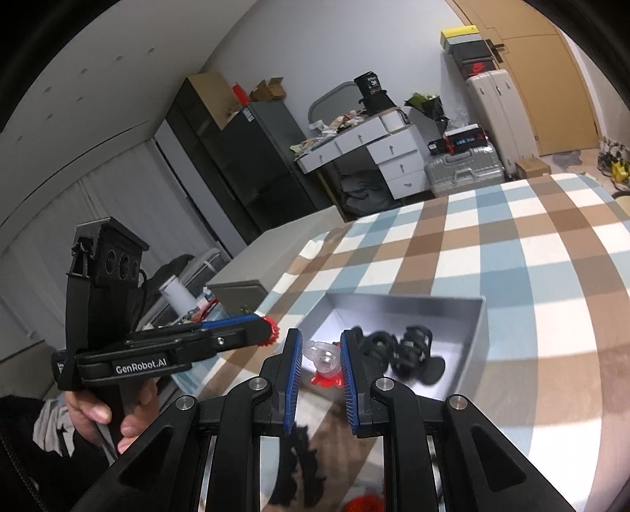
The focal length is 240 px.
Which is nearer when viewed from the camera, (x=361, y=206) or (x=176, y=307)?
(x=176, y=307)

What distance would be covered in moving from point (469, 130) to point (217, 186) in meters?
2.629

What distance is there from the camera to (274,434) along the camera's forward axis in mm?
65

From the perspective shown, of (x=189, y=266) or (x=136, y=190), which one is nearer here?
(x=189, y=266)

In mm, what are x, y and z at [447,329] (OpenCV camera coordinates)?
(113, 50, 193)

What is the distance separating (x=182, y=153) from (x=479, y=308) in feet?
11.032

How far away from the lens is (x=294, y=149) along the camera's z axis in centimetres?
194.5

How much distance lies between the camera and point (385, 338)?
0.730ft

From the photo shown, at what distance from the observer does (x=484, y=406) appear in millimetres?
136

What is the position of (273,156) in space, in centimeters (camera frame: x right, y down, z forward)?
(-42.5, -101.6, 191.3)

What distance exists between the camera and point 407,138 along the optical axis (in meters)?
1.371

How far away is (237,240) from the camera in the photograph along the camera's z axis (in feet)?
10.053

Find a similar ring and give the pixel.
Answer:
(326, 364)

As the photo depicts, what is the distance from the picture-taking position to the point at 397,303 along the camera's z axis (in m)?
0.216

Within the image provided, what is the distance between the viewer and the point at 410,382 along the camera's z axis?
0.195 meters

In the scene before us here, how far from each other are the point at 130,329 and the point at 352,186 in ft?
6.660

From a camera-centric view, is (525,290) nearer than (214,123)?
Yes

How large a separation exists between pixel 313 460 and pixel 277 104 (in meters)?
2.543
